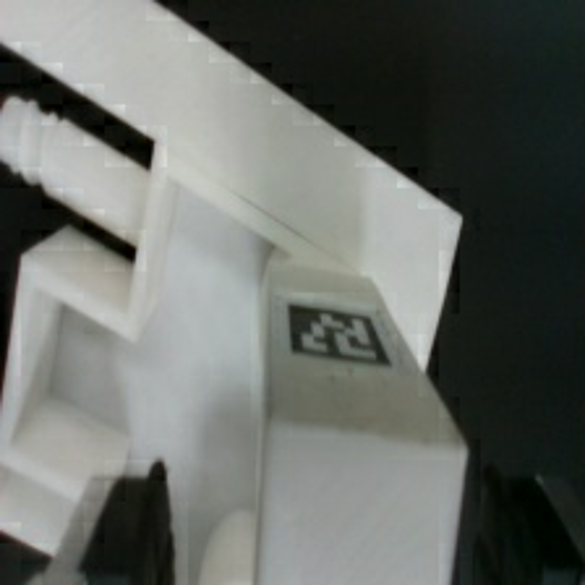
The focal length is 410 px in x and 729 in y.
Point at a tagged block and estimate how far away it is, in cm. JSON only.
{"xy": [353, 419], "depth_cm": 6.6}
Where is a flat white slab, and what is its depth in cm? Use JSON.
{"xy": [288, 184], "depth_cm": 12.6}
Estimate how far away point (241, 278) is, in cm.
15.7
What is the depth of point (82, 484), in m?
0.137
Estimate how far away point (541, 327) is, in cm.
17.1
